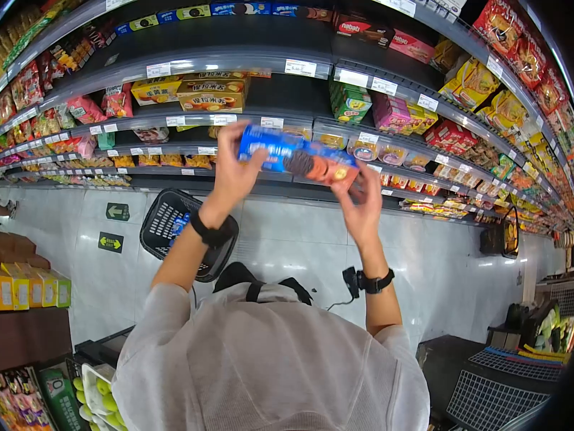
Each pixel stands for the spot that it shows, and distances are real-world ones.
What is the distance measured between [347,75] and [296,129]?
43.6cm

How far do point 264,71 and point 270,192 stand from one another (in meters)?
0.854

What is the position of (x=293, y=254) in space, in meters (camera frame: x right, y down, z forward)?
(0.047, 0.281, 1.597)

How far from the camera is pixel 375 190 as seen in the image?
14.63 inches

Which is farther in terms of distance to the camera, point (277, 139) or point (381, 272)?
point (381, 272)

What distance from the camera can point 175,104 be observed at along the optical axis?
76.2cm

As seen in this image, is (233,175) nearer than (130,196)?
Yes

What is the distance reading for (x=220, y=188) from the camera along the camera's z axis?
1.173 feet

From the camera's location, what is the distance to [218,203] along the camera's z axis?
0.363 metres

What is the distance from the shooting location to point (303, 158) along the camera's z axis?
361 millimetres

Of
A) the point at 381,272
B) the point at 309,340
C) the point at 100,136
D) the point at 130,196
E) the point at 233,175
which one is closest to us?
the point at 309,340

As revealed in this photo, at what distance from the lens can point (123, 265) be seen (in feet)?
4.581

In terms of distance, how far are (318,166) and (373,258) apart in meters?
0.206

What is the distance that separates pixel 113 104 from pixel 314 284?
1655 mm

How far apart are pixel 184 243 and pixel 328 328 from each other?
28.8cm

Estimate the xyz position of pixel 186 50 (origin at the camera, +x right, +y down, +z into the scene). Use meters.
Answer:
(-0.293, -0.509, 0.479)

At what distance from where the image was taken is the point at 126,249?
1439 millimetres

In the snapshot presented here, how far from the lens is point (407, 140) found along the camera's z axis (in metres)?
0.817

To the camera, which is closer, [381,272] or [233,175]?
[233,175]

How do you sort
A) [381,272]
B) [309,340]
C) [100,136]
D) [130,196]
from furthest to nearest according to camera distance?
[130,196] → [100,136] → [381,272] → [309,340]

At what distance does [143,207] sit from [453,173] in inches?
90.31

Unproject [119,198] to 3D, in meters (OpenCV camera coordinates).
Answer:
(-1.448, -0.154, 1.502)

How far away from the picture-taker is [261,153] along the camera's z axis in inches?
12.67
